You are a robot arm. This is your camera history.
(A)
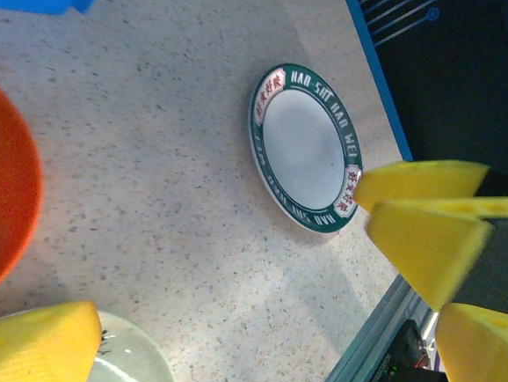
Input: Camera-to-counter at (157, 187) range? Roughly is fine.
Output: 250 mm
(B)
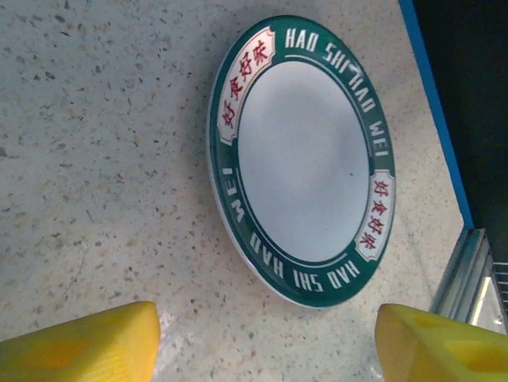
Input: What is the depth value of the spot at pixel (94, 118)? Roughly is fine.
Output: 143 mm
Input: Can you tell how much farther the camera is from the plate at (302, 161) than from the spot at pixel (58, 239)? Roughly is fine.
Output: 99 mm
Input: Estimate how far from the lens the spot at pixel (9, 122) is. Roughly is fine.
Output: 124 mm
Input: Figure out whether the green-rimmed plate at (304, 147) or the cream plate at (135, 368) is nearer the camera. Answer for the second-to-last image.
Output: the cream plate
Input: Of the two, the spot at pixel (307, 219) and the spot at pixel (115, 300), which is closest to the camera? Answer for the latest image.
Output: the spot at pixel (115, 300)
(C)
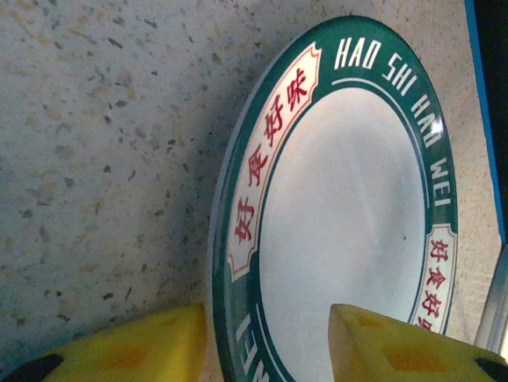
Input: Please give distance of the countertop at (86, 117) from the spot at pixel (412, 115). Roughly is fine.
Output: 155 mm
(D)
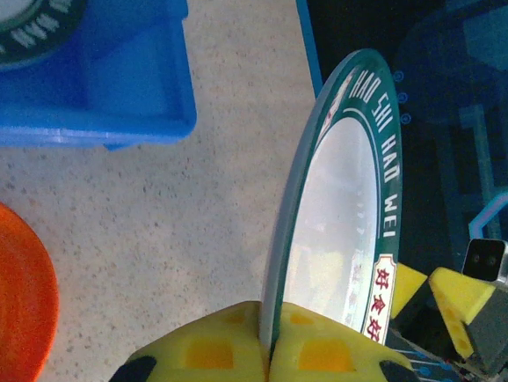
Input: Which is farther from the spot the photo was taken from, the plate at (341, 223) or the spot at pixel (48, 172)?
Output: the spot at pixel (48, 172)
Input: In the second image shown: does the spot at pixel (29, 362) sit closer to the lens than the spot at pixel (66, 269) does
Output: yep
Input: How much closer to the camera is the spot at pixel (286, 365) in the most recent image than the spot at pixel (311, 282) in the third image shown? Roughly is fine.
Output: 73 mm
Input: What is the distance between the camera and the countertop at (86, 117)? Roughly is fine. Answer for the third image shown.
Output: 79 mm
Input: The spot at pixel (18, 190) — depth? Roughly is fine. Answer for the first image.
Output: 182 mm
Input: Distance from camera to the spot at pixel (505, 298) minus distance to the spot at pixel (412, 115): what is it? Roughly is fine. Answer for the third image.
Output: 215 mm
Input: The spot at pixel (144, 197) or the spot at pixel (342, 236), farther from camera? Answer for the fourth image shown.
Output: the spot at pixel (144, 197)
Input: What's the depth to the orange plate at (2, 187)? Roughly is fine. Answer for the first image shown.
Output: 181 mm
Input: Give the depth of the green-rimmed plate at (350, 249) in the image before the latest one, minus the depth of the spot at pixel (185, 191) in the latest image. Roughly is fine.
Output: -179 mm
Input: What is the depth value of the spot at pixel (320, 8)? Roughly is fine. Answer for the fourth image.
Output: 635 mm
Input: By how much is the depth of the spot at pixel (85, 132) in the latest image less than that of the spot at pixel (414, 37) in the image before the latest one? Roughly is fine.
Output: 52 mm
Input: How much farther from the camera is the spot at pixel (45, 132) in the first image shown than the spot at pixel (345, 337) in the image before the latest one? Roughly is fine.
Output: 134 mm
